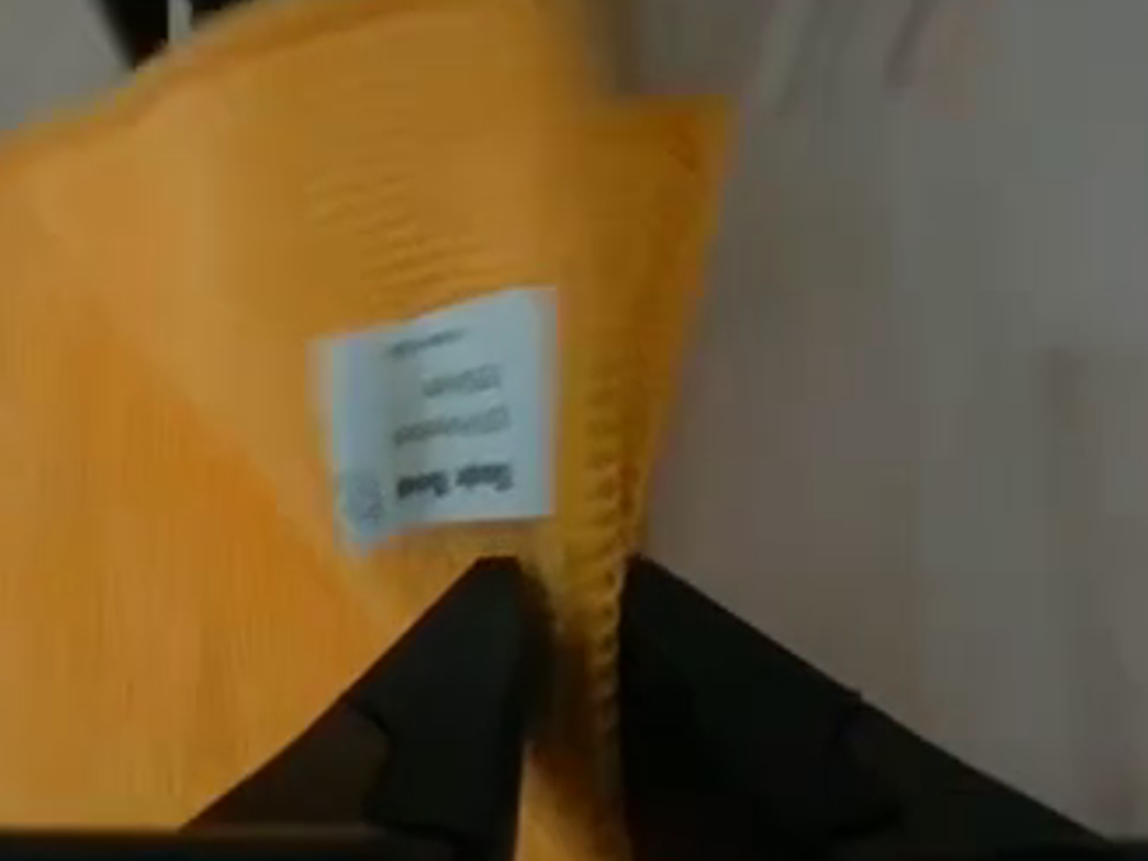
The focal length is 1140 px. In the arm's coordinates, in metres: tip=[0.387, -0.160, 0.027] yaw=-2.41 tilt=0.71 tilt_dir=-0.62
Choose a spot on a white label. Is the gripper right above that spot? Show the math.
White label: at (442, 418)
Going straight down, the gripper lands at: (604, 657)
Error right in the picture ≈ -0.013 m
Error up in the picture ≈ 0.020 m
Picture right, in the arm's axes = (cos(yaw), sin(yaw)) = (cos(-2.41), sin(-2.41)) = (-0.744, -0.668)
Picture up, in the arm's axes = (-sin(yaw), cos(yaw)) = (0.668, -0.744)
Move = error right * picture right + error up * picture up = -0.013 * (-0.744, -0.668) + 0.020 * (0.668, -0.744) = (0.023, -0.006) m
Target = tip + move = (0.387, -0.160) + (0.023, -0.006) = (0.410, -0.166) m
Length of the move = sqrt(0.023^2 + (-0.006)^2) = 0.024 m
Lined up (within 0.02 m)? 0.024 >= 0.02, so no
